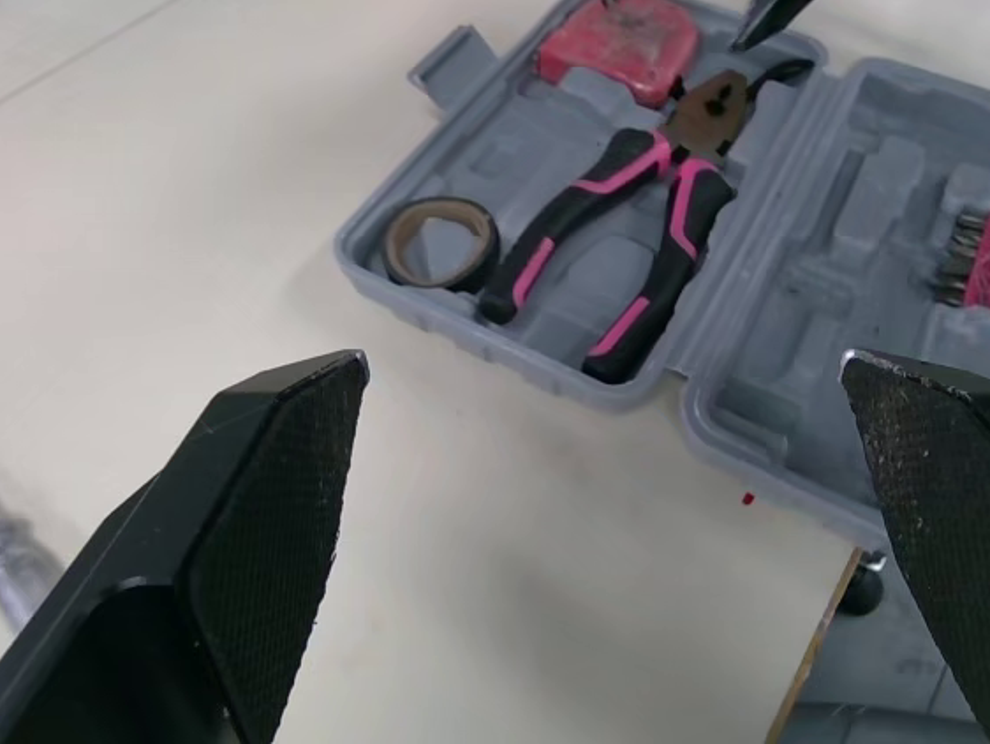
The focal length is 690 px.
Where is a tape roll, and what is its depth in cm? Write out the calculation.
Position in the image: (457, 210)
Opposite edges: (383, 245), (499, 245)
Span in the image = 499 - 383 = 116 px
True span ≈ 4.1 cm
Distance from the camera = focal length × true span / span in the image = 690 × 4.1 / 116 = 24.4 cm
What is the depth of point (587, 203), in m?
0.254
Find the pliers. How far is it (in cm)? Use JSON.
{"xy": [707, 119], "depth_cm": 28.1}
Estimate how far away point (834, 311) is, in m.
0.235
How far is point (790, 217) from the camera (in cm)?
24.3
